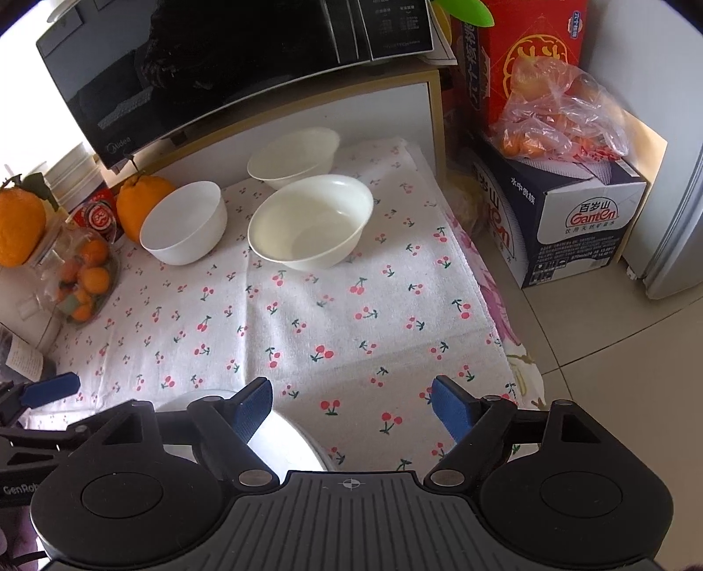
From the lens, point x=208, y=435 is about 7.0 cm away.
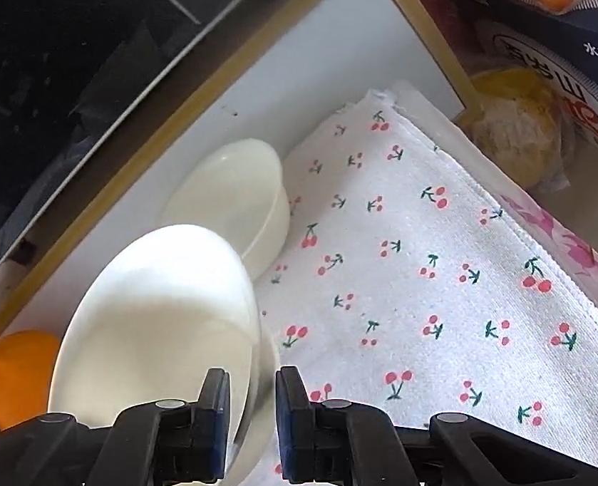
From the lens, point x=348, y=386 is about 26.3 cm away.
